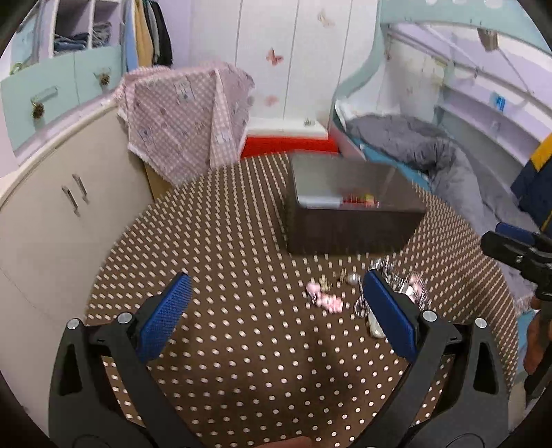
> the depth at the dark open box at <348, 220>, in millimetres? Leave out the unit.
182
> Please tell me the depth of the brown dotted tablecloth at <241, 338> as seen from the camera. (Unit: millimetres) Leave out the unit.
146
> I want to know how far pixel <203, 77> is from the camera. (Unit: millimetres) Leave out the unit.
700
